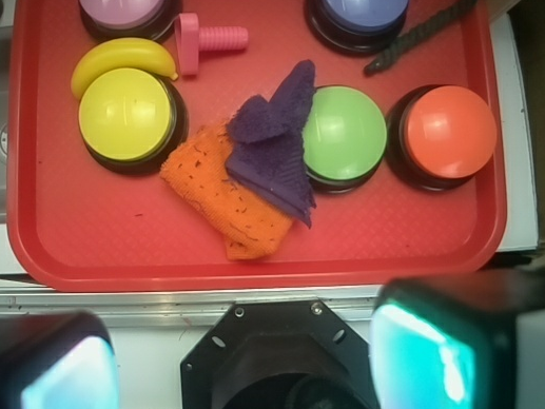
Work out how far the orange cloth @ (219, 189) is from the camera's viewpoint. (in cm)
24.9 centimeters
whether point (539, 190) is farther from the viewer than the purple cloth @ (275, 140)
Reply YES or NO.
YES
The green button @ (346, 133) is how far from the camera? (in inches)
10.1 inches
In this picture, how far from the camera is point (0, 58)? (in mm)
274 millimeters
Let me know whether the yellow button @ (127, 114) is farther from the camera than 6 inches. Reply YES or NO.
YES
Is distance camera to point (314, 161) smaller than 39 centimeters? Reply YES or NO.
YES
